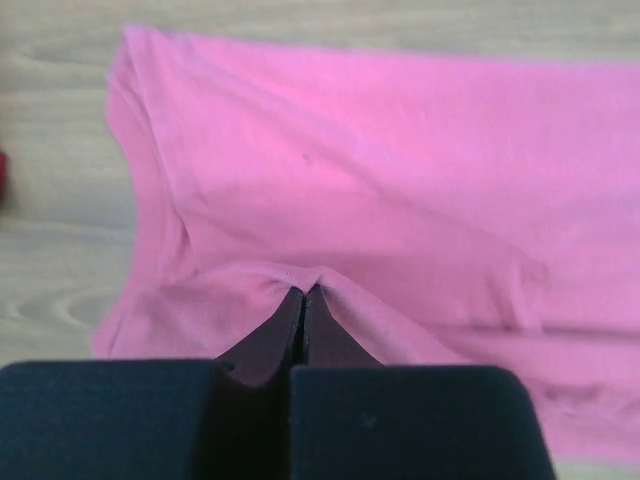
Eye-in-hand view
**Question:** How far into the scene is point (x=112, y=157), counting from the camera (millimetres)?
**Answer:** ~251 millimetres.

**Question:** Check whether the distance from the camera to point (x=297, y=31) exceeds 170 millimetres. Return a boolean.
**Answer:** True

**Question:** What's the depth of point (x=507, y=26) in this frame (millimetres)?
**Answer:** ~228 millimetres.

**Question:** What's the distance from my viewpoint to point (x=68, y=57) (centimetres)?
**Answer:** ~25.1 centimetres.

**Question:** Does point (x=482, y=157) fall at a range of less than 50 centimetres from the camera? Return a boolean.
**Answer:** True

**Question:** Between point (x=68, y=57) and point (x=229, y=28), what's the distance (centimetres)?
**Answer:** ~10.8 centimetres.

